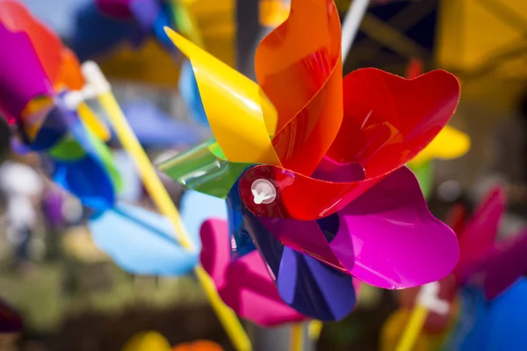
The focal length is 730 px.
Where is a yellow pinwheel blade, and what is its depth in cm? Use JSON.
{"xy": [232, 106], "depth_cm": 38.9}
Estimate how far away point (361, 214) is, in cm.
41.8
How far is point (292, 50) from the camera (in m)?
0.405
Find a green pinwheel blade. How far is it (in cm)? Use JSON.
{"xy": [204, 169], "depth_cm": 41.0}
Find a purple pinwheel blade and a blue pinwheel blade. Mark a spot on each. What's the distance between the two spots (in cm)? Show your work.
Purple pinwheel blade: pixel (394, 236), depth ≈ 40.5 cm
Blue pinwheel blade: pixel (303, 276), depth ≈ 43.1 cm
Difference in the image plane ≈ 5.6 cm
Depth difference = 43.1 - 40.5 = 2.6 cm
Straight-line distance = sqrt(difference in the image plane^2 + depth difference^2) = sqrt(5.6^2 + 2.6^2) = 6.2 cm
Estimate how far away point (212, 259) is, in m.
0.468
